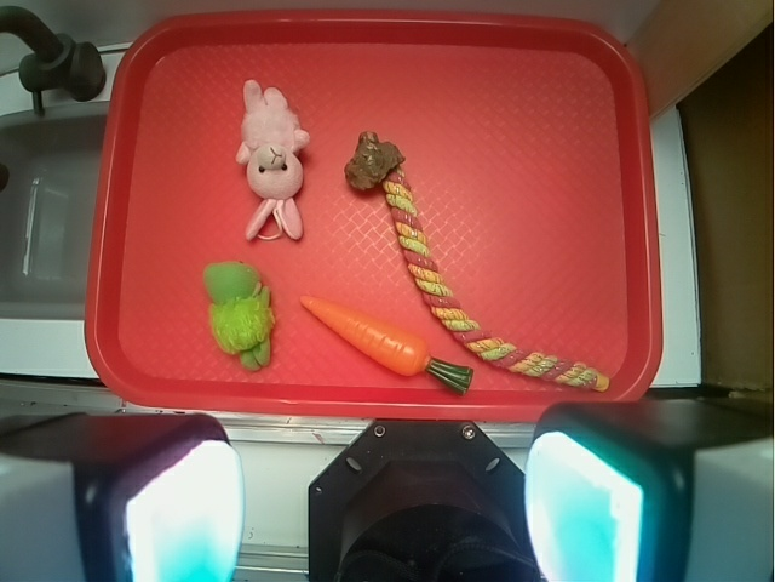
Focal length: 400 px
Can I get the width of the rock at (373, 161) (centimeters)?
4.0 centimeters
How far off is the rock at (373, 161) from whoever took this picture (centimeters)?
28.4 centimeters
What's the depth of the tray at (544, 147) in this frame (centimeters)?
31.5 centimeters
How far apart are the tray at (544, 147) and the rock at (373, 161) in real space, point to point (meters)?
0.143 meters
